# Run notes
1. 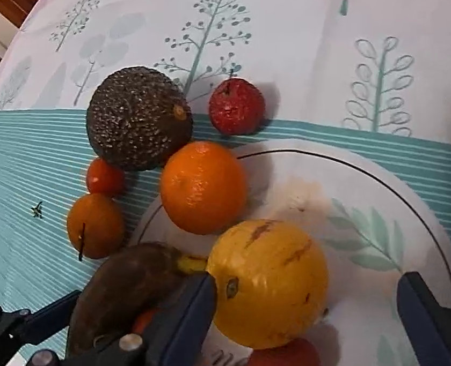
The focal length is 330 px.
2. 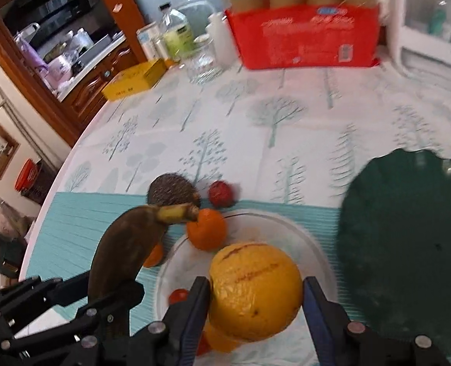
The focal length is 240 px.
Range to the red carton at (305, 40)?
Approx. 37.1cm.

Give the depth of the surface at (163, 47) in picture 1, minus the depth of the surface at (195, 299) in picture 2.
16.3cm.

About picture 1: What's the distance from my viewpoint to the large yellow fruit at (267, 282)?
Approx. 11.1cm.

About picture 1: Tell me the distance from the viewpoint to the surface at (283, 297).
Approx. 11.0cm.

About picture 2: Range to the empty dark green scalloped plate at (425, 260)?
Approx. 16.7cm.

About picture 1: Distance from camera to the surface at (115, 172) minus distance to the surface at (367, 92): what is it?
Approx. 3.7cm.

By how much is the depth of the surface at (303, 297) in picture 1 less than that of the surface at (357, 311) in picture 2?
6.2cm.

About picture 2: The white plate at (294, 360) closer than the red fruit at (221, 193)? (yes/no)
Yes.

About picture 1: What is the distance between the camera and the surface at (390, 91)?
Approx. 16.3cm.

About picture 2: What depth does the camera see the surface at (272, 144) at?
Approx. 32.6cm.

